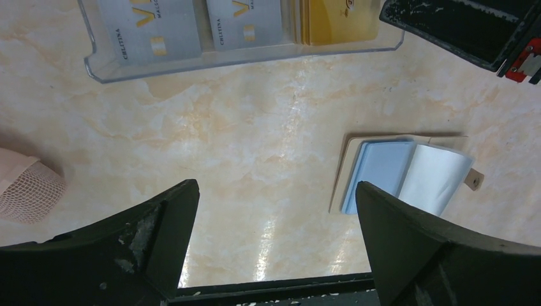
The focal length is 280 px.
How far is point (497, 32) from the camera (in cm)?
13.5
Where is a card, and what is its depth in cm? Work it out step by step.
Pixel: (245, 19)
Edges: (211, 25), (280, 21)
Span in the image = √((280 - 211)² + (25 - 21)²) = 69 px
Physical span ≈ 5.4 cm
Depth = focal length · physical span / span in the image = 280 · 5.4 / 69 = 21.9 cm
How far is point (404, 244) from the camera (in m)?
0.092
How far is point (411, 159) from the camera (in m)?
0.313
